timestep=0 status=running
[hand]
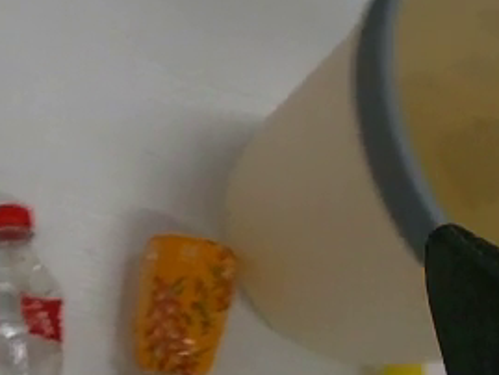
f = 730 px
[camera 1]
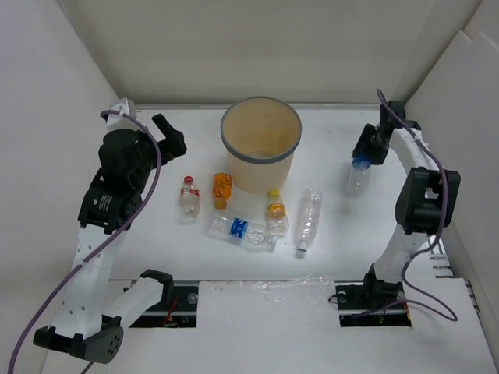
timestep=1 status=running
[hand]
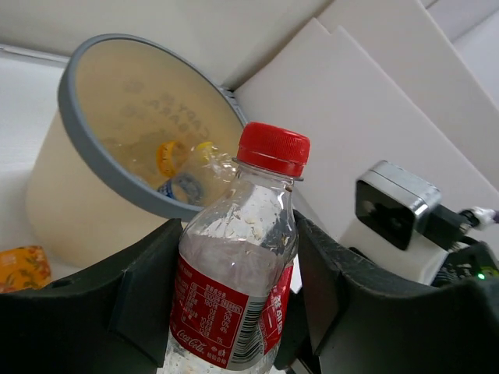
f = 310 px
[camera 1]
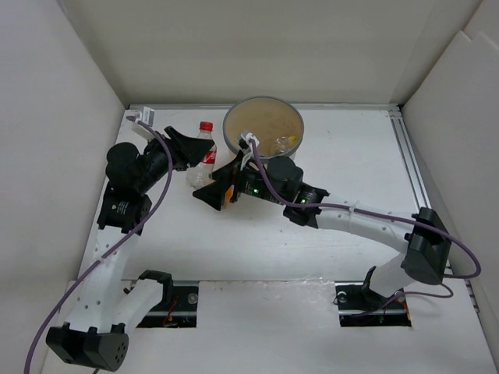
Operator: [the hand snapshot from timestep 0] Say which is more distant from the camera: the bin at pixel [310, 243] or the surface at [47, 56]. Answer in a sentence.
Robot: That's the surface at [47, 56].
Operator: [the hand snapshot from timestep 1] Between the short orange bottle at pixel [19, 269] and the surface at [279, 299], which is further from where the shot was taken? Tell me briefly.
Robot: Farther: the short orange bottle at pixel [19, 269]
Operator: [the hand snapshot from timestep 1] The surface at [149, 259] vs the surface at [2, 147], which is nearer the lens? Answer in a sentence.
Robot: The surface at [149, 259] is nearer the lens.
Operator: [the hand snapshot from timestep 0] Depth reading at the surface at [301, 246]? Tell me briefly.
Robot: Approximately 44.4 cm.
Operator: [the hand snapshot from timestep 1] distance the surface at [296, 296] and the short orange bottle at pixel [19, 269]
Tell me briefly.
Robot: Around 31.3 cm.
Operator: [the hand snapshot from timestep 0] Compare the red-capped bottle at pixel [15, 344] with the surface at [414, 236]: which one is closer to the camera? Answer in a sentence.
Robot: The closer one is the surface at [414, 236].
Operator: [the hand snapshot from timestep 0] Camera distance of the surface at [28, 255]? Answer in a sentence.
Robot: The surface at [28, 255] sits about 46.4 cm away.
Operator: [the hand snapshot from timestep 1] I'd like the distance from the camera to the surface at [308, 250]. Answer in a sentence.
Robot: I'd estimate 11.0 cm.
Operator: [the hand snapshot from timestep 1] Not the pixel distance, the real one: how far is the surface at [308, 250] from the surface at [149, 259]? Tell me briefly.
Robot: Around 5.5 cm.
